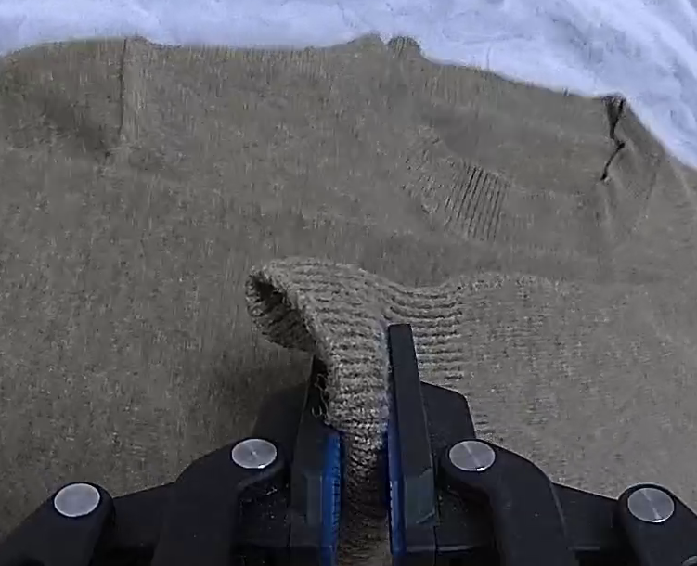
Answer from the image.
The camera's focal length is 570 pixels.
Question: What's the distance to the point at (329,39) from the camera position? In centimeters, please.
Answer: 21.2

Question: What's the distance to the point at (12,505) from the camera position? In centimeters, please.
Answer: 12.2

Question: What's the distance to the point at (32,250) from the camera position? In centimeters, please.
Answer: 14.4

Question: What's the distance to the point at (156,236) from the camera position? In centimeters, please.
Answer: 16.0

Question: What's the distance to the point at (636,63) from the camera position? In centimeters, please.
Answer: 27.7

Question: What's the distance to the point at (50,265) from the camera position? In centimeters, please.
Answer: 14.5

